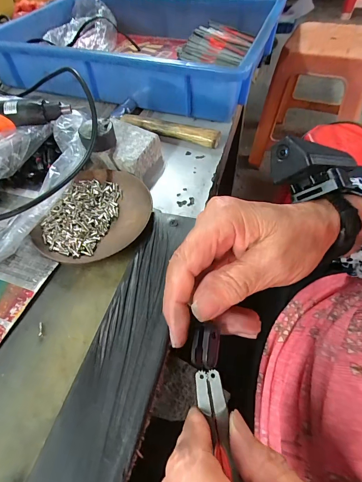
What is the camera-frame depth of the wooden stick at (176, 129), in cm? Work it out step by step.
Opposite edges: (120, 118), (219, 138)
Real size parallel to the image plane ≈ 12.9 cm
Size in pixels = √((219 - 120)² + (138 - 118)²) = 101 px
Focal length ≈ 300 px
Depth = focal length × real size / size in pixels = 300 × 12.9 / 101 = 38.3 cm
